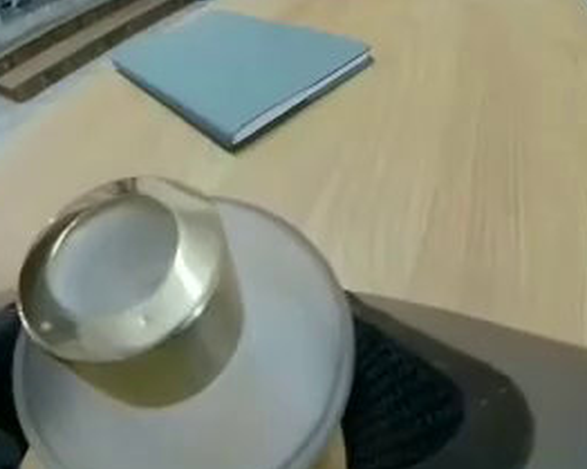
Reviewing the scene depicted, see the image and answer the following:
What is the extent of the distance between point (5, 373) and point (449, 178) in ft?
0.660

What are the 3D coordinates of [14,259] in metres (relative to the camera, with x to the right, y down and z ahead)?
(-0.153, 0.025, 0.154)

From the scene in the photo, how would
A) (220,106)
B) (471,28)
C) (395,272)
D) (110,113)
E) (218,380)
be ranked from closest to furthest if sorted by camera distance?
(218,380), (395,272), (220,106), (110,113), (471,28)

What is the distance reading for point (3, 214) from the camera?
0.574ft

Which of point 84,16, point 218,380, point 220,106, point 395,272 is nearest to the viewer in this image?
point 218,380

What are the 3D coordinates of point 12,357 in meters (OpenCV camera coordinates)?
(-0.070, 0.039, 0.073)

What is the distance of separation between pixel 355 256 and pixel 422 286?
3.0 centimetres

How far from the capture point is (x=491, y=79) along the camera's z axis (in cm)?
23.2

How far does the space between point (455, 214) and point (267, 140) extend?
0.113m

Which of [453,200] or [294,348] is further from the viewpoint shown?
[453,200]

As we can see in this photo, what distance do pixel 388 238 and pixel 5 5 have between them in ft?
12.726

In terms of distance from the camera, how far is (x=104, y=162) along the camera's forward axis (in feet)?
0.661

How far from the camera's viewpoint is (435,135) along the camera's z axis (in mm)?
200

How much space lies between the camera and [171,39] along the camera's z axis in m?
0.292

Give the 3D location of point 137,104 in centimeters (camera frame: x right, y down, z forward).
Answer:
(-12.6, -10.4, 24.2)

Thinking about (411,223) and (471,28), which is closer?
(411,223)

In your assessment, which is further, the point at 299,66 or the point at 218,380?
the point at 299,66

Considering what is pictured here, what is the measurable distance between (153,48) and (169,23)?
193.4 centimetres

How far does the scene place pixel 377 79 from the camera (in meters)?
0.240

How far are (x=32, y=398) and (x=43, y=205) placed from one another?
15.1 centimetres

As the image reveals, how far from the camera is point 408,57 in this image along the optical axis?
0.258 metres

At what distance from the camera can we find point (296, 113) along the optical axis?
0.219 meters

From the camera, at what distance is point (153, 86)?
0.778 feet
